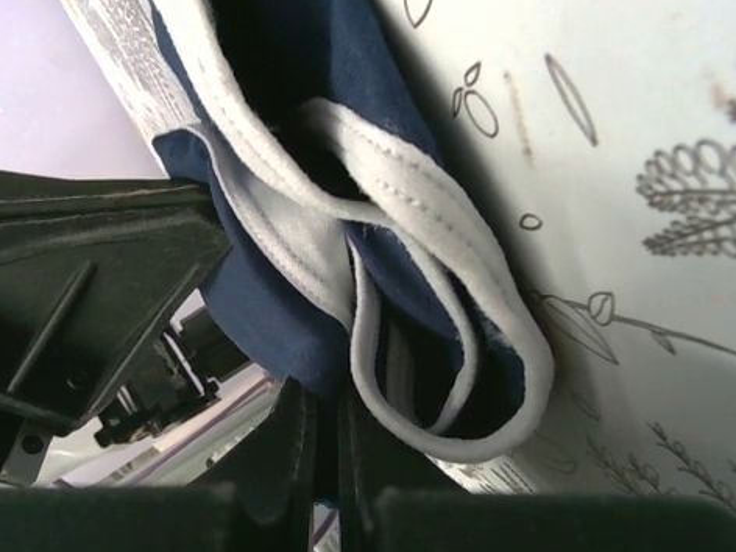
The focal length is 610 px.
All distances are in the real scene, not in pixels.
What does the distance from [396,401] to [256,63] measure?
0.203 ft

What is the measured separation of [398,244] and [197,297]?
428 millimetres

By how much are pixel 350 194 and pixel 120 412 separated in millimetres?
405

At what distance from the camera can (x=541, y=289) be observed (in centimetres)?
7.7

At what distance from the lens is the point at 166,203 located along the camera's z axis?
0.141m

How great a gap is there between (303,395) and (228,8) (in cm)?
7.0

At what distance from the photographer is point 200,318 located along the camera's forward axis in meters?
0.480

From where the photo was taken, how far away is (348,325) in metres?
0.117

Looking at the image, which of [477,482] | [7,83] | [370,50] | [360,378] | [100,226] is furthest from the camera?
[7,83]

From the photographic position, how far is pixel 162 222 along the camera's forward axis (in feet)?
0.450

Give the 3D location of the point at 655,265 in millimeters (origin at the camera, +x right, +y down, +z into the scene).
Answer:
(26, -1, 56)

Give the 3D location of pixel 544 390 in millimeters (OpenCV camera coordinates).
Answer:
(24, 15, 83)

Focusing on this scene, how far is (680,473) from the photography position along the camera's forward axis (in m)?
0.072

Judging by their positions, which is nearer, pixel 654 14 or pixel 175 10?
pixel 654 14

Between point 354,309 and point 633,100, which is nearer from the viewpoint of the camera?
point 633,100

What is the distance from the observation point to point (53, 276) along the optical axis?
145mm

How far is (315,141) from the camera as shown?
0.089 meters
